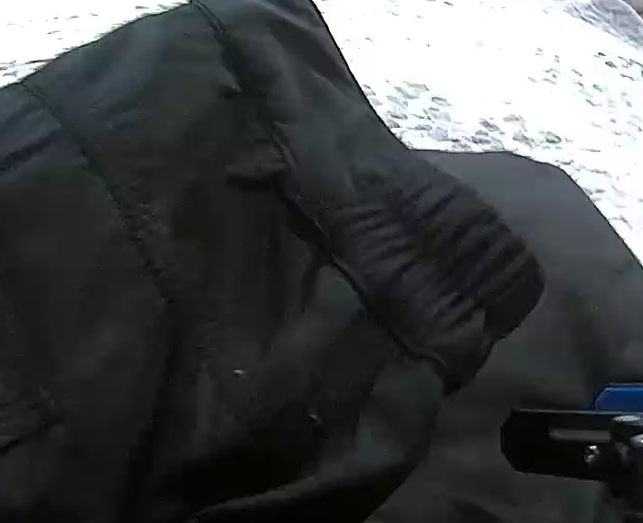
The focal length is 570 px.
Depth estimate for pixel x=29, y=350, please. (in inches) Leave out the unit.
Answer: 4.8
How far into the scene is pixel x=54, y=41, counting from the camera? (in inches) Leave out the unit.
Answer: 19.6
What's the distance from my viewpoint to pixel x=362, y=51? (in inches) Leave out the unit.
Answer: 21.2
Calculate the distance from pixel x=151, y=176 to pixel x=561, y=117. (in inches) Leave out the unit.
Answer: 18.5
From this vantage point, how far off is pixel x=302, y=186? (in inches) Leave out the unit.
Answer: 6.1
